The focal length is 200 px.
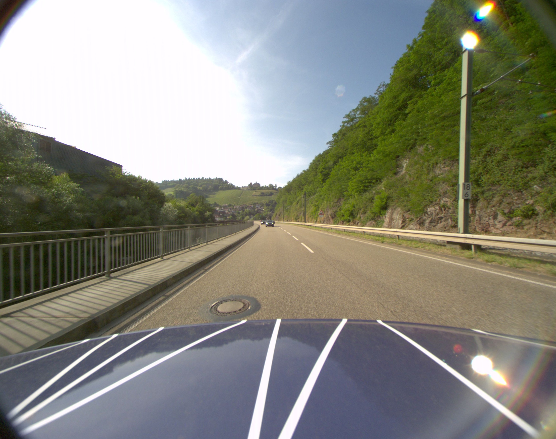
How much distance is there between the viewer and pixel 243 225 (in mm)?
26236

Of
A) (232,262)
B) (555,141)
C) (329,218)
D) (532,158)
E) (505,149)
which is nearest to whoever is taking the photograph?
(232,262)

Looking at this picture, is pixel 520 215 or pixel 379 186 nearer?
pixel 520 215

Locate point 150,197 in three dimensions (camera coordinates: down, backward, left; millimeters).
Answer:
(-5624, -46178, 30379)

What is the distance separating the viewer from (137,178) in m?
45.2

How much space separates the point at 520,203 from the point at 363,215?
20174 millimetres

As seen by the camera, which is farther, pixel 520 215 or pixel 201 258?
pixel 520 215

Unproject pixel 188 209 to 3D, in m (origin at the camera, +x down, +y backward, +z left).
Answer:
(-3.99, -63.08, 29.15)

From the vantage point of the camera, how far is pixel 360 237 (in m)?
13.6

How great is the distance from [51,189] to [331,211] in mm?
46505

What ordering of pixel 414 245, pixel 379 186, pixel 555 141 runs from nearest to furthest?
pixel 414 245, pixel 555 141, pixel 379 186

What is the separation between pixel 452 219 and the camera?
1478 centimetres

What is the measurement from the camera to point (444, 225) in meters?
15.3

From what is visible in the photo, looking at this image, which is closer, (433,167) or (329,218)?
(433,167)

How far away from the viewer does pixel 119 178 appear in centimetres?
3491

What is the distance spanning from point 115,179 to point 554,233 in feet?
163

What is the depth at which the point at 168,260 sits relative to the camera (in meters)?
7.49

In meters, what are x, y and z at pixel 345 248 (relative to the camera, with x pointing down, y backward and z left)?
(1.33, -9.66, -3.31)

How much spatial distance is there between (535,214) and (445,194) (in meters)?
5.67

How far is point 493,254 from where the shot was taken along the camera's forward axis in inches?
242

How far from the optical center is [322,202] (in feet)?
187

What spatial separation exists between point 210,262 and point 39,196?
1825 cm

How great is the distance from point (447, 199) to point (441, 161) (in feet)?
13.0
